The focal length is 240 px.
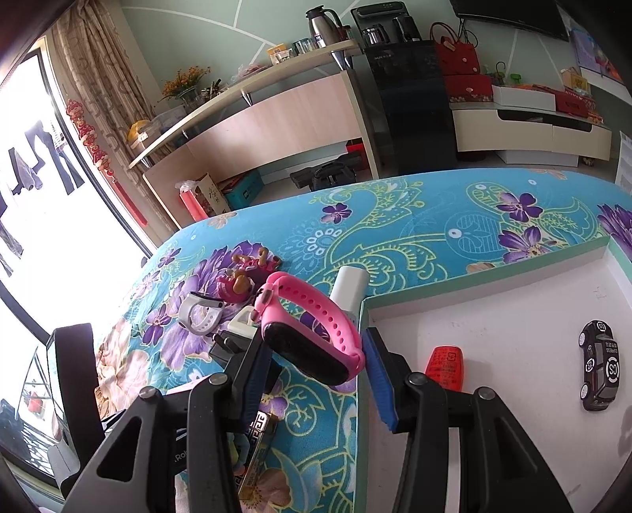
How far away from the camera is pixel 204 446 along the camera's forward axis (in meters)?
0.044

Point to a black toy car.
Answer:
(600, 362)

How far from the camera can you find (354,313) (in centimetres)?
17.8

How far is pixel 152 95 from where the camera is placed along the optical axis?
108.2cm

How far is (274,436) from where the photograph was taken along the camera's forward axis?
0.517 feet

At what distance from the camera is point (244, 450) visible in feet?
0.434

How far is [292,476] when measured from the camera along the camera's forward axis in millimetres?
128

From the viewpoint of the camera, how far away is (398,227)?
264 millimetres

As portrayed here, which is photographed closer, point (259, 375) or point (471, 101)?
point (259, 375)

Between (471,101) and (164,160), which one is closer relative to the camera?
(471,101)

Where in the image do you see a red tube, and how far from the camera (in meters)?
[446, 367], 0.130 meters

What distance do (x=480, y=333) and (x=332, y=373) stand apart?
0.133m

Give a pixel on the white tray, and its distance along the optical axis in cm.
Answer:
(474, 279), 16.2 cm

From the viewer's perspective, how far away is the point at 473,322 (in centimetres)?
16.1

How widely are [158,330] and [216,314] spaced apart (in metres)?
0.118

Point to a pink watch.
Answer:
(311,331)

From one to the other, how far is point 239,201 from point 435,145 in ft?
4.053

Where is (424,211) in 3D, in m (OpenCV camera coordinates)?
(0.132, -0.073, 0.264)

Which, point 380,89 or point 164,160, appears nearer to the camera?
point 380,89

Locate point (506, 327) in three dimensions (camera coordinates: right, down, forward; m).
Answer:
(0.151, 0.044, 0.143)

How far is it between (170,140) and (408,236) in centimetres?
181.9
